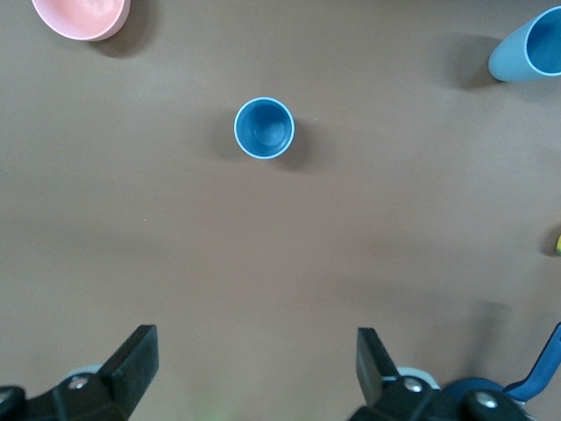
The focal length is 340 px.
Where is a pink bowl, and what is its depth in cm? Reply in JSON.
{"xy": [79, 19], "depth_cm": 50.7}
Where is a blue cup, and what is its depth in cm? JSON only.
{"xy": [264, 123], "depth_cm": 53.8}
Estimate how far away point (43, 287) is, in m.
0.621
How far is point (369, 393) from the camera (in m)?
0.125
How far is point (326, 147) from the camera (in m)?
0.548
